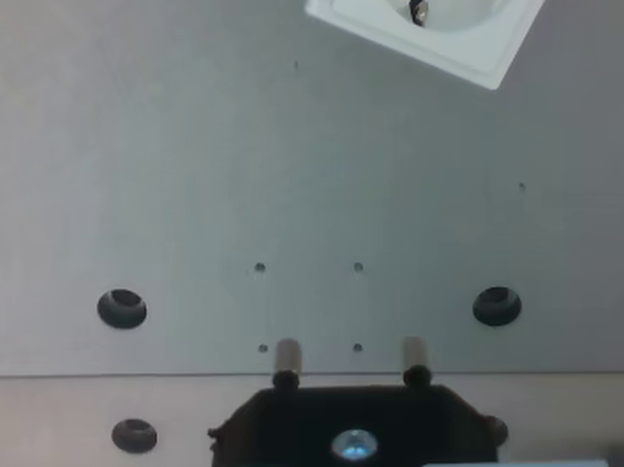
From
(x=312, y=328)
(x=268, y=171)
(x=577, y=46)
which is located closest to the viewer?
(x=577, y=46)

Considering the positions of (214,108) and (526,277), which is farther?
(526,277)

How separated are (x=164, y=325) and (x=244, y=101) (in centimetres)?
9.7

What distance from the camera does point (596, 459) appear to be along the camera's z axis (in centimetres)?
43.3

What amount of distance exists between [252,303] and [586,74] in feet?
0.478

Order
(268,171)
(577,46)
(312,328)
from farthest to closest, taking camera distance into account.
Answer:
1. (312,328)
2. (268,171)
3. (577,46)

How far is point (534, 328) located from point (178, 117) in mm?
155

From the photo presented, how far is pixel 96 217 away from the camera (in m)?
0.384

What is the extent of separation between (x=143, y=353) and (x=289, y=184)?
93mm

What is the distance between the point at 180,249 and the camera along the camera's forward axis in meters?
0.389

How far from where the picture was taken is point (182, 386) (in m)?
0.420

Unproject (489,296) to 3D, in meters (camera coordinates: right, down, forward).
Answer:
(0.066, 0.024, 0.396)

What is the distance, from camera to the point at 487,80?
30.3cm

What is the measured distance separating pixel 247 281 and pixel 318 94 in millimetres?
79

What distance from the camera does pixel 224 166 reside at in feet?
1.223

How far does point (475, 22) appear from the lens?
0.970ft

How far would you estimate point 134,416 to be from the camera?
428 mm

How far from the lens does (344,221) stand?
382 millimetres

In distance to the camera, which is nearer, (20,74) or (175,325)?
(20,74)

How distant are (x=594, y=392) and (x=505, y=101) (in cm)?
12.9

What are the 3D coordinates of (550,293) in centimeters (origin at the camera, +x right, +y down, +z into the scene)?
(8.8, 2.2, 39.5)

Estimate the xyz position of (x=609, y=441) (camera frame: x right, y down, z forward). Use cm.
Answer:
(11.9, 8.3, 42.9)

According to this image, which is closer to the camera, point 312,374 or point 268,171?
point 268,171
